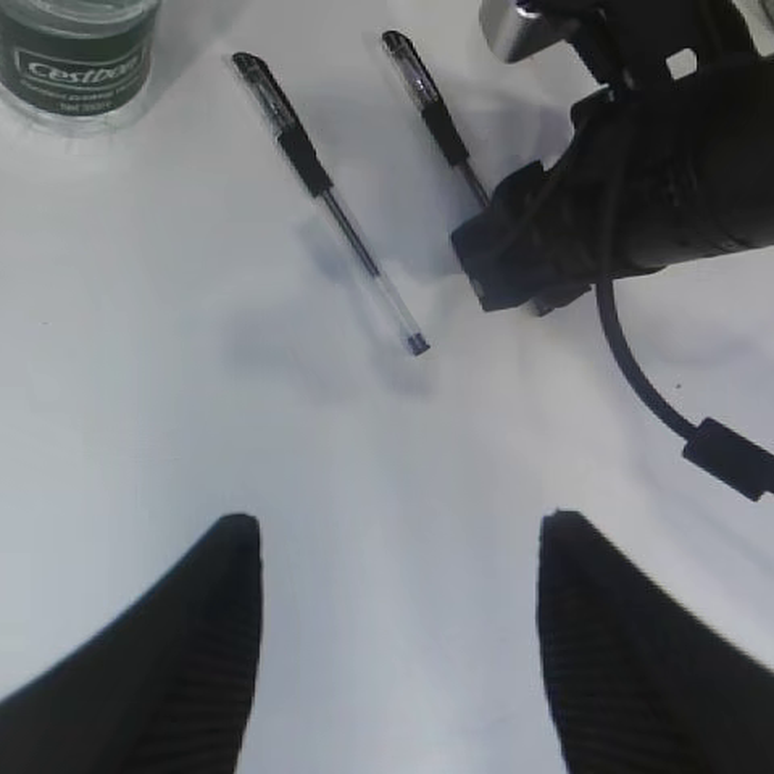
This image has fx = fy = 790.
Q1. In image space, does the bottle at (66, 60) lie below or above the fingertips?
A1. above

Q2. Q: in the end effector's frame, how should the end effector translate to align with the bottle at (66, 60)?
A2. left by 0.105 meters, up by 0.071 meters

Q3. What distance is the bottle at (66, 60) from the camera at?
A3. 0.254 meters

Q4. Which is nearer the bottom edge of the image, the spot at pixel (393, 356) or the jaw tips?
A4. the jaw tips

